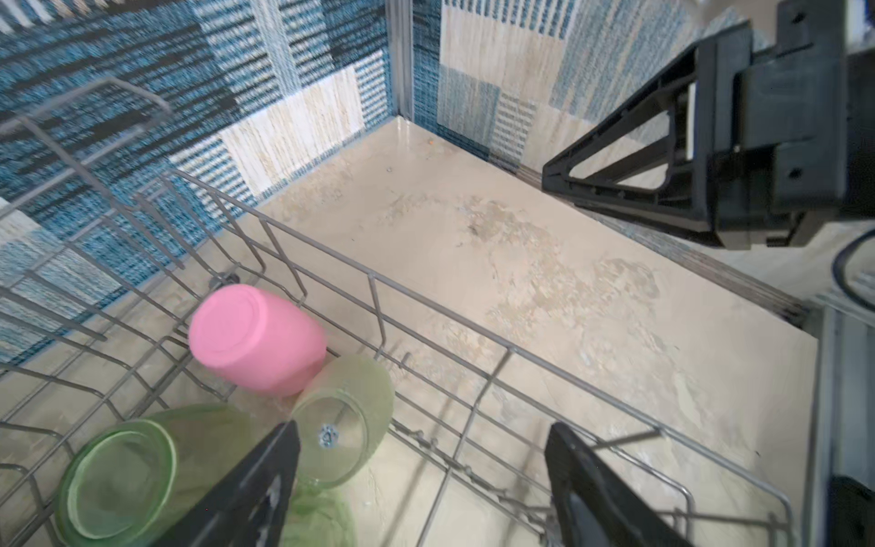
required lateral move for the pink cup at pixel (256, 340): left
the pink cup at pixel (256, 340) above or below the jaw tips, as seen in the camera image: above
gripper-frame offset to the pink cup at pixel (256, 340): 4.5 inches to the left, 2.2 inches down, 4.4 inches forward
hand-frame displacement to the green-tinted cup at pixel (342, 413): 1.9 inches to the left, 3.0 inches down, 2.9 inches forward
